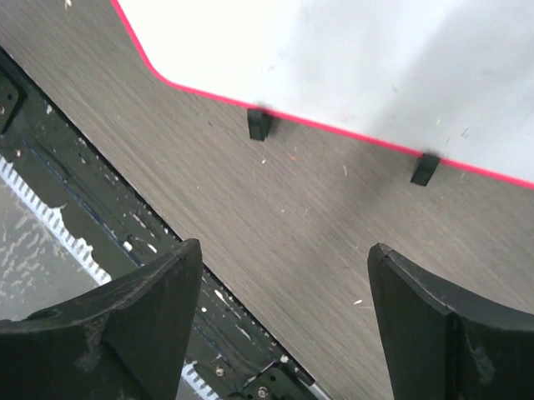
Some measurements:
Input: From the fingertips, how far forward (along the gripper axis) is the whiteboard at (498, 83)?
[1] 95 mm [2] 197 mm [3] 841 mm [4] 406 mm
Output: [1] 95 mm
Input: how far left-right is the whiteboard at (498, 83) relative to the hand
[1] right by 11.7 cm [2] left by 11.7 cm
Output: [1] right by 11.7 cm
